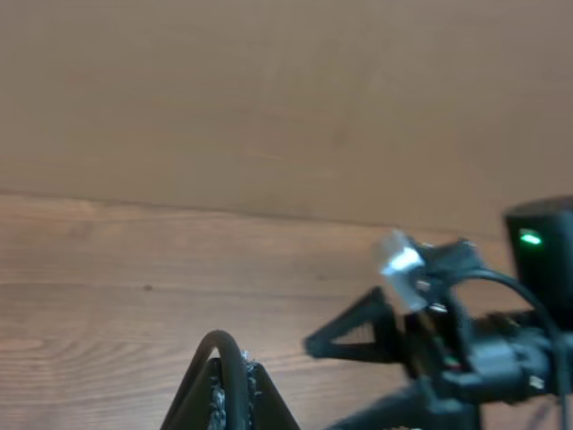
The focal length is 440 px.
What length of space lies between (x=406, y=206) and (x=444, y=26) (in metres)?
0.334

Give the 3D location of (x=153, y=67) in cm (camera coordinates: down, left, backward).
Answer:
(-19.4, 17.6, -56.8)

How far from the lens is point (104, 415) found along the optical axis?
0.503 m

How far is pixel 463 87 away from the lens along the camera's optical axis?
66.4cm

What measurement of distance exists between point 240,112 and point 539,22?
1.330 ft

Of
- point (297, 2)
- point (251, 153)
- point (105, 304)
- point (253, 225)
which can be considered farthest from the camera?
point (253, 225)

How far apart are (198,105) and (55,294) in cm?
33.4

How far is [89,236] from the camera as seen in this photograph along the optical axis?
66.6 centimetres

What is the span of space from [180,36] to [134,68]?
0.077m

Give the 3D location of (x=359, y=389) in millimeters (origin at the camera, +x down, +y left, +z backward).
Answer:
(245, -101, -626)

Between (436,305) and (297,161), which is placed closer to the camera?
(436,305)

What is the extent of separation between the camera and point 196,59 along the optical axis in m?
0.570

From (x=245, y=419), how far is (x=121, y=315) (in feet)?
1.911

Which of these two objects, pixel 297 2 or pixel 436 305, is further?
pixel 297 2

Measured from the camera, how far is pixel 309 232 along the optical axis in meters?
0.807

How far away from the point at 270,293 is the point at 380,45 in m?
0.387

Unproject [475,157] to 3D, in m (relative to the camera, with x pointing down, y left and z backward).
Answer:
(-0.096, -0.311, -0.771)

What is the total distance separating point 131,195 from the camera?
2.370 ft

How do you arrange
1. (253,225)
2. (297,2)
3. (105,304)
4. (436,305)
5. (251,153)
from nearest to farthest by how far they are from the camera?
(436,305) → (297,2) → (105,304) → (251,153) → (253,225)

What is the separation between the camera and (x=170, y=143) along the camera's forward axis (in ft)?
2.162

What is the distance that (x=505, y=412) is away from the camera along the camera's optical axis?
670 millimetres

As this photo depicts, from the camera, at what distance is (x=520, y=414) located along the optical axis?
67.5 cm

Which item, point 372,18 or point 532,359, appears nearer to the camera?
point 532,359
